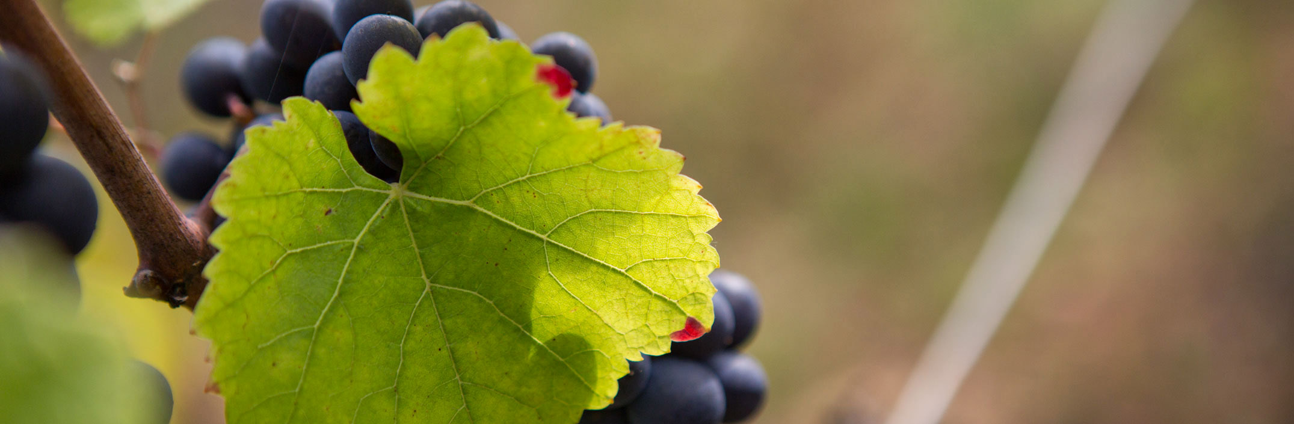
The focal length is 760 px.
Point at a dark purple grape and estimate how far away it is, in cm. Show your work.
Position in the image: (374, 41)
Edges: (341, 62), (412, 23)
Span in pixels = √((412 - 341)² + (62 - 23)²) = 81 px
True span ≈ 1.4 cm
Depth = focal length × true span / span in pixels = 760 × 1.4 / 81 = 13.1 cm
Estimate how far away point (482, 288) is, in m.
0.13
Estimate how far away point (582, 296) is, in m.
0.14
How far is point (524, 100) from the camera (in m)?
0.12
